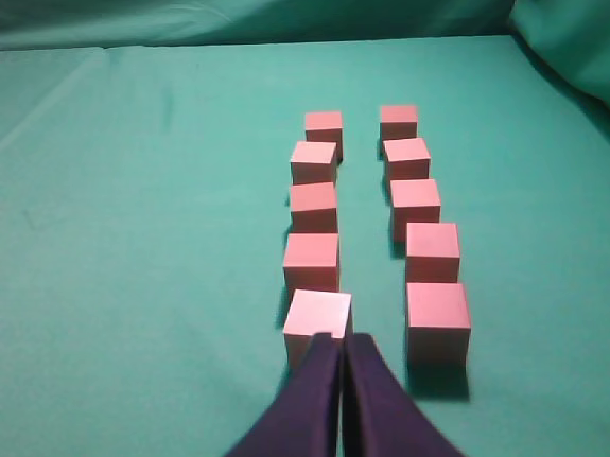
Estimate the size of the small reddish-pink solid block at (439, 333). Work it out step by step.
Physical size: about 3.8 cm
Opposite edges: (439, 283), (439, 363)
Apparent size = 363 - 283 = 80 px
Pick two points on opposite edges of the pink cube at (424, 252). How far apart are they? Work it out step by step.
Physical size: about 2.8 cm
Opposite edges: (406, 252), (459, 252)
Apparent size = 459 - 406 = 53 px
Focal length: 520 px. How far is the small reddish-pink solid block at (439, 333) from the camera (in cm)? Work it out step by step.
Distance from the camera = focal length * physical size / apparent size = 520 * 3.8 / 80 = 24.7 cm
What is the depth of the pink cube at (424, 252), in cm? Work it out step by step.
Distance from the camera = focal length * physical size / apparent size = 520 * 2.8 / 53 = 27.5 cm
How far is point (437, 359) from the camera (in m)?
0.255
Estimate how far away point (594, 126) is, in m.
0.430
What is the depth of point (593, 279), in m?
0.297
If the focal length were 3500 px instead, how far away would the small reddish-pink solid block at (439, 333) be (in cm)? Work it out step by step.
Distance from the camera = focal length * physical size / apparent size = 3500 * 3.8 / 80 = 166.2 cm
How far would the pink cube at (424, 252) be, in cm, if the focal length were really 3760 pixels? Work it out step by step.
Distance from the camera = focal length * physical size / apparent size = 3760 * 2.8 / 53 = 198.6 cm
